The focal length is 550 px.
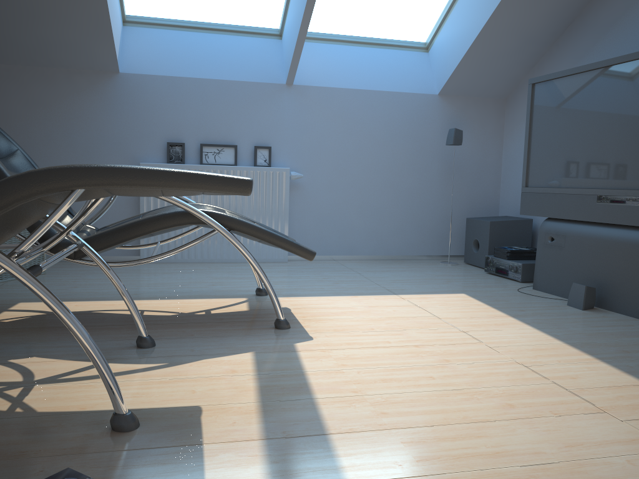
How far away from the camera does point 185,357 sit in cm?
213

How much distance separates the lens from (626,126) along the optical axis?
311cm

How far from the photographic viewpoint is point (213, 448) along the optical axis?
141cm

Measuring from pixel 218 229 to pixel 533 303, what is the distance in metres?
1.97

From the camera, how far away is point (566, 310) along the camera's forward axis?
3.15m

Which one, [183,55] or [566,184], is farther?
[183,55]

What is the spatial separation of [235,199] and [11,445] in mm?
3265

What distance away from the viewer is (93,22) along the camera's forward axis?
12.7 ft

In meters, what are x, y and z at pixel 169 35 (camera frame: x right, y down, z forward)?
(-1.25, -1.71, 4.62)

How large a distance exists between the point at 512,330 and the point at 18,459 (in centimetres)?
212

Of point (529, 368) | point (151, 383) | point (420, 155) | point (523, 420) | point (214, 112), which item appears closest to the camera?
point (523, 420)

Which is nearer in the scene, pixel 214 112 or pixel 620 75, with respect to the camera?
pixel 620 75

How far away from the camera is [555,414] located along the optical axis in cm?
169

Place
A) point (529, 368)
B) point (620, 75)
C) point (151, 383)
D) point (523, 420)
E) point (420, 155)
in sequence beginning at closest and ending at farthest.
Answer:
point (523, 420) < point (151, 383) < point (529, 368) < point (620, 75) < point (420, 155)

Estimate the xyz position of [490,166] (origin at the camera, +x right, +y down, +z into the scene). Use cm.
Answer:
(160, -68, 518)

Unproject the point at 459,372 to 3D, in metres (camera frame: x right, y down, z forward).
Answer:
(0.52, 0.49, 2.05)

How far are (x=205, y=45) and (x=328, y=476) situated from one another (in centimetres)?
414

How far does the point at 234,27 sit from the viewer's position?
15.7 ft

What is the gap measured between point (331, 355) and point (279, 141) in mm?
2854

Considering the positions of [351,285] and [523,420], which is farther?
[351,285]

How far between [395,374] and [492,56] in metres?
3.44

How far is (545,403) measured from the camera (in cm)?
177

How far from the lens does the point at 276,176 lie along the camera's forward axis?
181 inches
